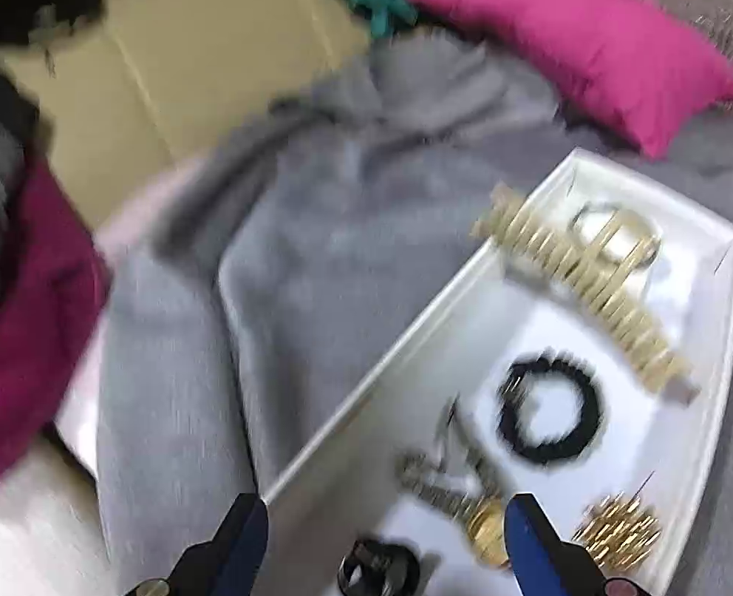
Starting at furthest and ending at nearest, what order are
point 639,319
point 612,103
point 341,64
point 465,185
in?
point 341,64 > point 612,103 > point 465,185 > point 639,319

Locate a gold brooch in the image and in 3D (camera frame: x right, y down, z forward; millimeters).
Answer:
(620, 533), at (100, 88, 139)

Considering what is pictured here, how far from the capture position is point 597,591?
6.3 centimetres

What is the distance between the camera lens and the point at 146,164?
35.5 centimetres

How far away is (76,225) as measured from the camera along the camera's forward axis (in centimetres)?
30.3

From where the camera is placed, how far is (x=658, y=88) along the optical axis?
371mm

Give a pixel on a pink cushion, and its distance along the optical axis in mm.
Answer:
[583,41], 399 mm

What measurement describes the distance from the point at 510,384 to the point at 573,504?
0.205 ft

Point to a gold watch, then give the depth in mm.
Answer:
(476, 522), 154 mm

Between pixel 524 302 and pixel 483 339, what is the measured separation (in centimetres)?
3.8

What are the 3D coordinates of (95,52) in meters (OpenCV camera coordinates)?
(-0.240, -0.236, 0.313)

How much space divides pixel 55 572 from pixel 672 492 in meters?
0.290

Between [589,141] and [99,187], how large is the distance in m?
0.494

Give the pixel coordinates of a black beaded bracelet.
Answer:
[550,415]

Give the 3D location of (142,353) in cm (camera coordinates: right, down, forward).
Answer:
(-11.5, 2.4, 21.2)

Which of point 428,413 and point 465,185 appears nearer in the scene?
point 428,413

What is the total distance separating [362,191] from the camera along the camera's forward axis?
343 millimetres

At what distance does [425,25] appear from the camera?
1.833 feet

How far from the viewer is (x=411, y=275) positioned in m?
0.270

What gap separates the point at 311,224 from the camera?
0.952 ft

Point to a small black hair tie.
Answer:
(380, 574)

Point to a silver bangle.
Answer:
[616, 237]

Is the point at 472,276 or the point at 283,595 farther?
the point at 472,276
